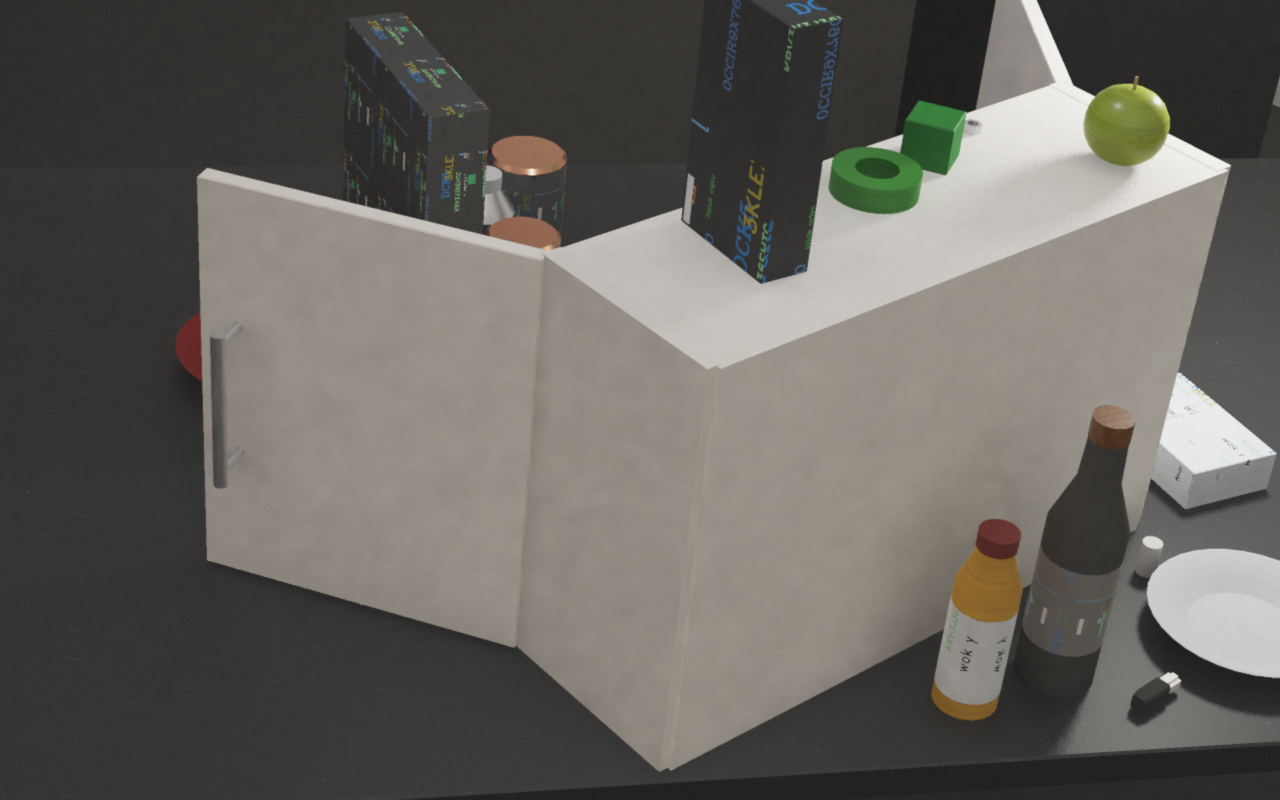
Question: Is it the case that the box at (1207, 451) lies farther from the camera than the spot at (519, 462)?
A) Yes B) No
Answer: A)

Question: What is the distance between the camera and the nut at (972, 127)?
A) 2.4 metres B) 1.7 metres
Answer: B)

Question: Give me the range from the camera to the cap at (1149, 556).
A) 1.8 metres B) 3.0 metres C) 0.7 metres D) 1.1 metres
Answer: A)

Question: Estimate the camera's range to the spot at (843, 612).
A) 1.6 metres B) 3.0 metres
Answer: A)

